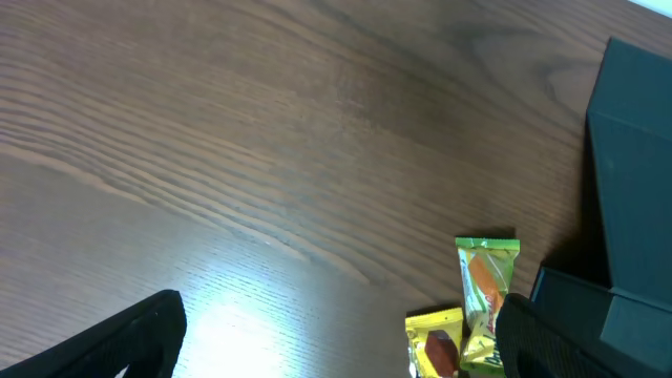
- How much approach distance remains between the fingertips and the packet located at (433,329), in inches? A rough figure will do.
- 6 in.
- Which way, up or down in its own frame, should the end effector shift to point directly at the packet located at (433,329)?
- Down.
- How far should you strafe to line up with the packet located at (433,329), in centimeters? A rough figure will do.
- Right by 9 cm.
